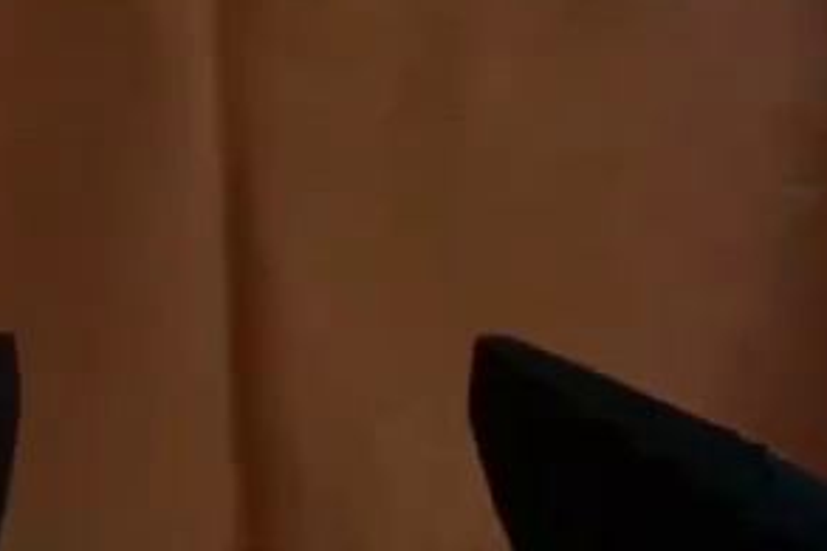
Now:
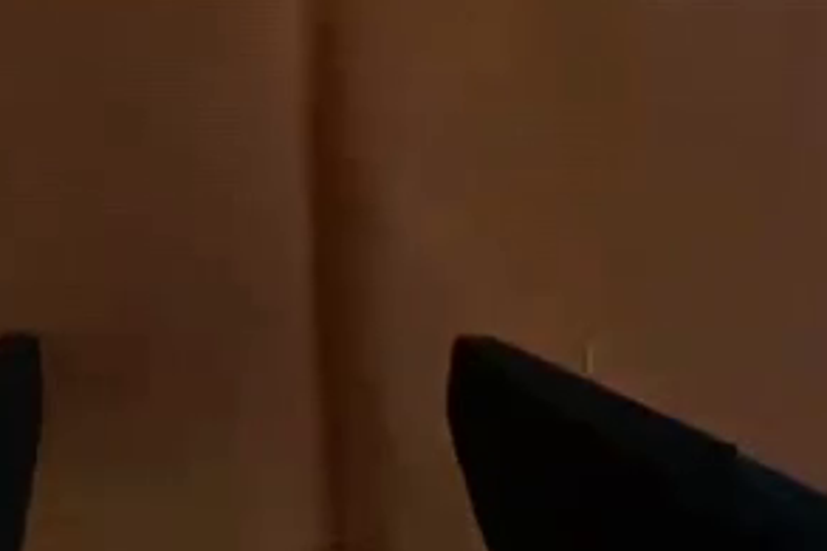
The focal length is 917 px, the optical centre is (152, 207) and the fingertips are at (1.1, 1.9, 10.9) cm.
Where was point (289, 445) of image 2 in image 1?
[210, 485]
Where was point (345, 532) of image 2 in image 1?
[260, 549]
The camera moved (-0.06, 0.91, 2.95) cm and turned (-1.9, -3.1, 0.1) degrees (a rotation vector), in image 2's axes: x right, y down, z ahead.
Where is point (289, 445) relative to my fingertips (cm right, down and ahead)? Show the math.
Same point in image 1: (210, 485)
Lens distortion: small
Corrected for the turn = (210, 485) rotated by (1.9, 3.1, -0.1) degrees = (260, 453)
Parallax in x = 260 - 289 = -29 px
Pixels from centre = 260 - 152 = 108 px
Depth = (focal length * move right - pixels from centre * move ahead) / parallax = (917 * (-0.06) - 108 * 2.95) / (-29) = (-55.02 - 318.6) / (-29) = -373.62 / (-29) = 12.9 cm
Right of the camera = (x - centre x) * depth / focal length = (289 - 152) * 12.9 / 917 = 1.9 cm
Down from the camera = (y - centre y) * depth / focal length = (445 - 207) * 12.9 / 917 = 3.3 cm
Offset = (right, down, depth) - fingertips = (1.9, 3.3, 12.9) - (1.1, 1.9, 10.9) = (0.8, 1.4, 2.0) cm
Between the fingers? no
